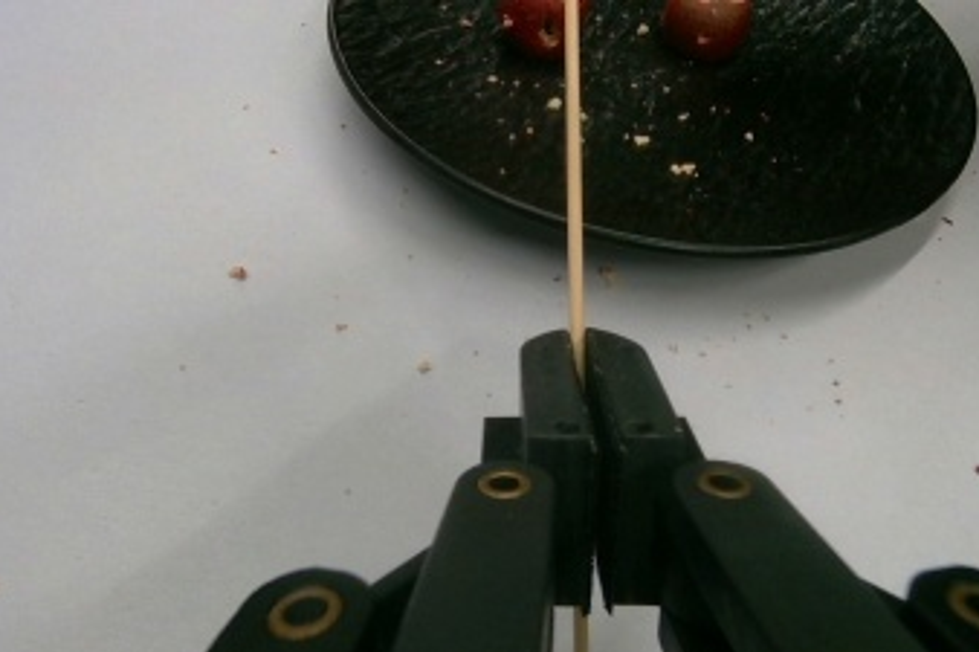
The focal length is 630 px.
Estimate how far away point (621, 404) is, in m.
0.08
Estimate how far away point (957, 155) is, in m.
0.18
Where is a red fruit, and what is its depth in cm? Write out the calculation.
Location: (705, 44)
Endpoints: (664, 30), (748, 30)
Span in the image = 748 - 664 = 84 px
True span ≈ 2.8 cm
Depth = focal length * true span / span in the image = 630 * 2.8 / 84 = 21.0 cm
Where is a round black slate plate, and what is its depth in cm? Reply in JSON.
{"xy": [821, 128], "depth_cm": 19.9}
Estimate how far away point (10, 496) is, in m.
0.13
